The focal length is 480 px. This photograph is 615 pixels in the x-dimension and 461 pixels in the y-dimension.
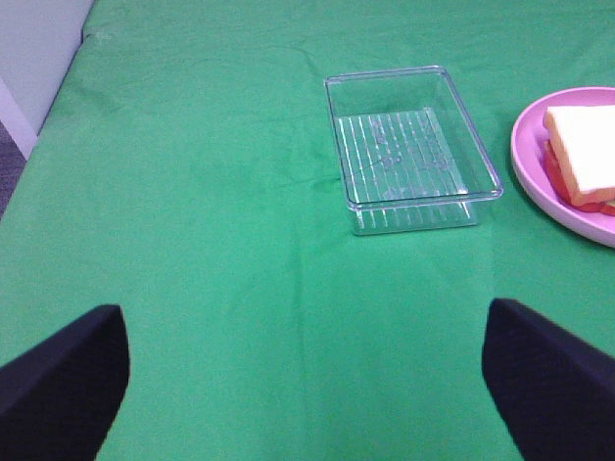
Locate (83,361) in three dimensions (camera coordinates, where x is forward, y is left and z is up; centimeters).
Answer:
(9.9, 4.5, -2.6)

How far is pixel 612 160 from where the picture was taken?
422 millimetres

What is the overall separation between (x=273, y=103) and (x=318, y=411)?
0.357m

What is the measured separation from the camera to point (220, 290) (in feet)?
1.357

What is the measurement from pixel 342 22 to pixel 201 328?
490 millimetres

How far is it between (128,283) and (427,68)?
0.374 metres

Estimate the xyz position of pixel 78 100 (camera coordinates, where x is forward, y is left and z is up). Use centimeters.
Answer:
(58.4, 27.8, 15.8)

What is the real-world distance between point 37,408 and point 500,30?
707 millimetres

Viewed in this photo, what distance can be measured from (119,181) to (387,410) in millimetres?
340

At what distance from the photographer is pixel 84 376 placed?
0.100m

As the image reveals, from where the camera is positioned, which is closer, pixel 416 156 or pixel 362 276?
pixel 362 276

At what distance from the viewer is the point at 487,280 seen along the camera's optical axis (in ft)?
1.347

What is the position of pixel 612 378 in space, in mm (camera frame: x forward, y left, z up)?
(83, -51, -25)

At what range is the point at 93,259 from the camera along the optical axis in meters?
0.438

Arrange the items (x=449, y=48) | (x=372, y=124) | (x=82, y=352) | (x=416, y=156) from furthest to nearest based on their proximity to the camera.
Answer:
1. (x=449, y=48)
2. (x=372, y=124)
3. (x=416, y=156)
4. (x=82, y=352)

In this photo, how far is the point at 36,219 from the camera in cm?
47.0

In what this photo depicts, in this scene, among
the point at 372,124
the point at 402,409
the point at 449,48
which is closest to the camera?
the point at 402,409

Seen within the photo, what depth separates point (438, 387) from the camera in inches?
14.09

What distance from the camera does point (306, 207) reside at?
1.531 feet

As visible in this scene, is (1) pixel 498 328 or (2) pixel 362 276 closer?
(1) pixel 498 328

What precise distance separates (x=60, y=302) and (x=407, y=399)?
0.291m

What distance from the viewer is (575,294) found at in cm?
40.0

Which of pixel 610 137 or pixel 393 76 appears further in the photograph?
pixel 393 76
